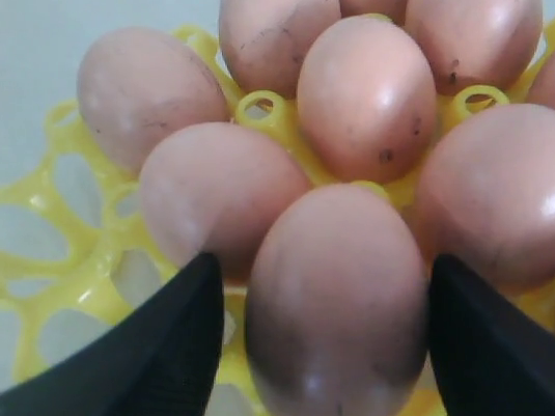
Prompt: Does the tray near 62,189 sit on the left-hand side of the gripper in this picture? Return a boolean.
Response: true

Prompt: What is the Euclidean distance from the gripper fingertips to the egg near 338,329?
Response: about 1.0 inches

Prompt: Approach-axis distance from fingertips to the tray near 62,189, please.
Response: about 3.5 inches

